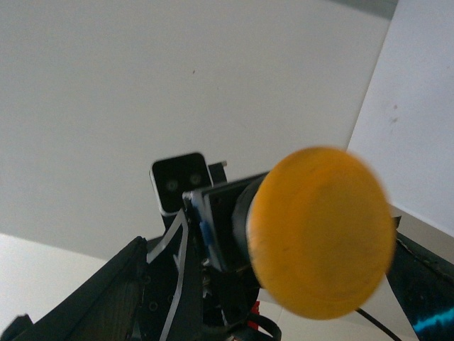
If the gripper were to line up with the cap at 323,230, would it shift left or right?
The answer is right.
